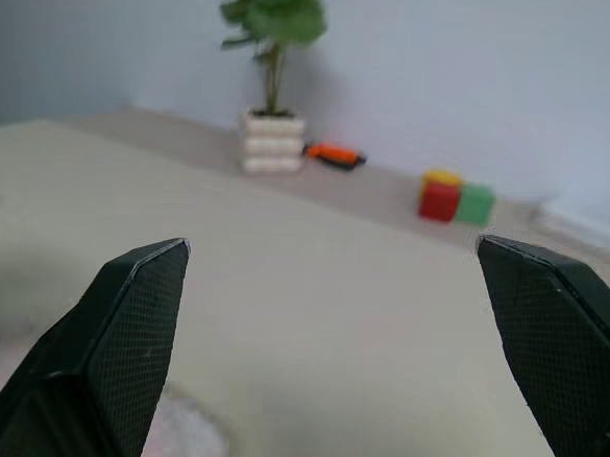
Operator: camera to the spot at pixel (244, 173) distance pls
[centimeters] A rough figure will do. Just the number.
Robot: 58
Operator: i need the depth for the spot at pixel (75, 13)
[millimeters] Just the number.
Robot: 800
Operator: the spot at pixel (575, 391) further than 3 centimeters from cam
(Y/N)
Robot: Y
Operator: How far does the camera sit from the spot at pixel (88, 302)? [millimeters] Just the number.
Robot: 65
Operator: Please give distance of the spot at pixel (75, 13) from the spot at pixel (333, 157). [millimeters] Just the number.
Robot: 613
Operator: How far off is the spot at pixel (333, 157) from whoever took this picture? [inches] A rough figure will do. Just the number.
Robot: 26
